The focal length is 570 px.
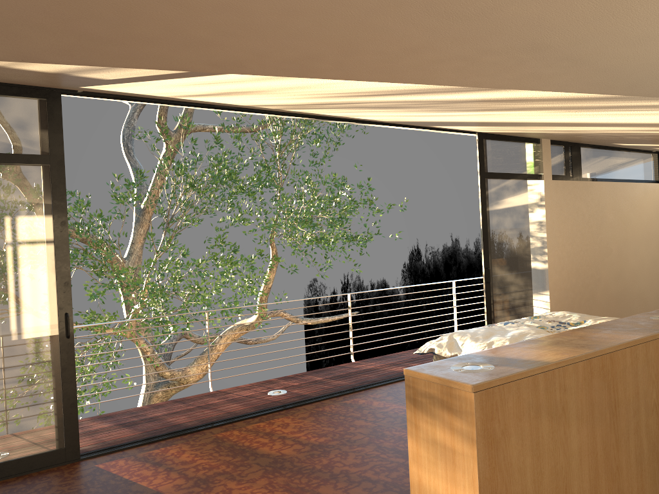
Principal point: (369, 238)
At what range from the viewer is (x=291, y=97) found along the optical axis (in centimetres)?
366

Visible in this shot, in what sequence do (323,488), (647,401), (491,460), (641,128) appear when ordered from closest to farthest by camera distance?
(491,460)
(647,401)
(323,488)
(641,128)

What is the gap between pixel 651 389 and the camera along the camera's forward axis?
2.21 metres

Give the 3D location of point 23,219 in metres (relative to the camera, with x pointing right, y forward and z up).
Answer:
(-2.22, 3.66, 0.13)

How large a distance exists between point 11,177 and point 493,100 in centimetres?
305

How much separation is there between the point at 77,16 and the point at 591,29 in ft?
6.39

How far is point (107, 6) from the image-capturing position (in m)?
2.08

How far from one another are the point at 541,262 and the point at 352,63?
4869mm

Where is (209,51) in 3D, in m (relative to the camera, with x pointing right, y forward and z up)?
(-0.70, 2.48, 0.82)

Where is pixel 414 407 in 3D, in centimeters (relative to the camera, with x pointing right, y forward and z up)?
(15, 184, -55)

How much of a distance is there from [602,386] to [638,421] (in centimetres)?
28

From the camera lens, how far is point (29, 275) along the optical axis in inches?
144

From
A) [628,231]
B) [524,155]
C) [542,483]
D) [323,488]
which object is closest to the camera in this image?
[542,483]

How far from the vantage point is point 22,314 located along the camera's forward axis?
11.9 ft

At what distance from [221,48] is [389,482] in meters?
2.47

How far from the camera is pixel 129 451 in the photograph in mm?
3943

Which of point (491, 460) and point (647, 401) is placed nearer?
point (491, 460)

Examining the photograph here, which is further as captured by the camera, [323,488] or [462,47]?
[323,488]

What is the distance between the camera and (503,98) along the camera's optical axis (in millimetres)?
3218

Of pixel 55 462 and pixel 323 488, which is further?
pixel 55 462

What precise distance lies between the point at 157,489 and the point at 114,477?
0.40 metres

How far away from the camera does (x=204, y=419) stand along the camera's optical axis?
4.54 m

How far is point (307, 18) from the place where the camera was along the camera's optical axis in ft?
6.97
